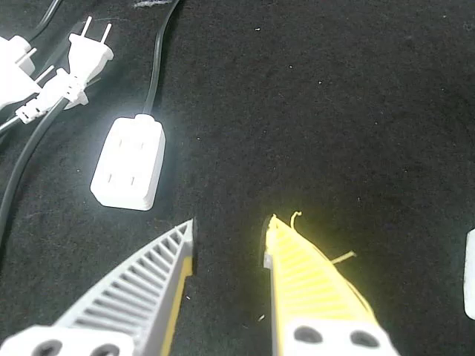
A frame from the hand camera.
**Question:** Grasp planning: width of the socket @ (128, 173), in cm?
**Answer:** The socket @ (128, 173): about 3.3 centimetres.

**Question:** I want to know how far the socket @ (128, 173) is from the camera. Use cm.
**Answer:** Maybe 17.5 centimetres.

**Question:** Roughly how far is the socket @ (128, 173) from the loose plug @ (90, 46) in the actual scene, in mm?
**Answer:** ~81 millimetres

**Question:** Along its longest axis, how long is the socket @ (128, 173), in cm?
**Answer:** Looks like 5.6 centimetres.

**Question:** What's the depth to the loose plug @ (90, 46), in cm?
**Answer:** About 19.6 centimetres.

